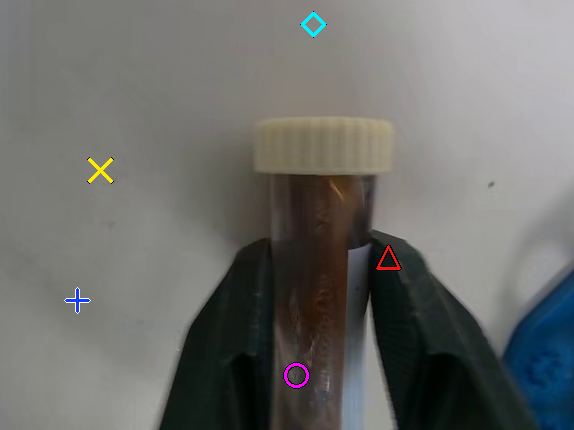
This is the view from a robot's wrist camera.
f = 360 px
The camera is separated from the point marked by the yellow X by 9.2 cm.
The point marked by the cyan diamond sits 9.2 cm from the camera.
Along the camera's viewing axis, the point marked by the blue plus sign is 9.9 cm out.
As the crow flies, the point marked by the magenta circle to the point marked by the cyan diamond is 9.0 cm.
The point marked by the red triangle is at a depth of 8.0 cm.
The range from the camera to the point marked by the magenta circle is 8.9 cm.
